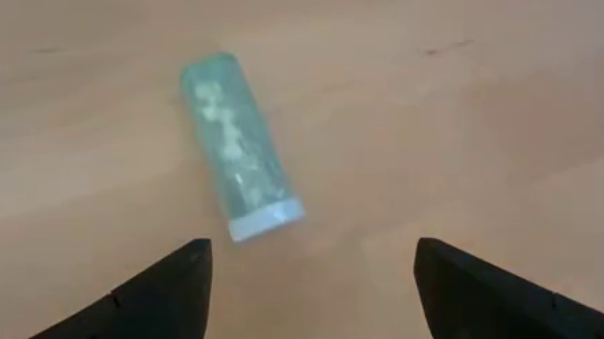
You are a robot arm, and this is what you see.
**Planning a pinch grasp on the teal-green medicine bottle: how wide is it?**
24 mm

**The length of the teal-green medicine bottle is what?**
67 mm

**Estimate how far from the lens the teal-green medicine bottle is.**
151 mm

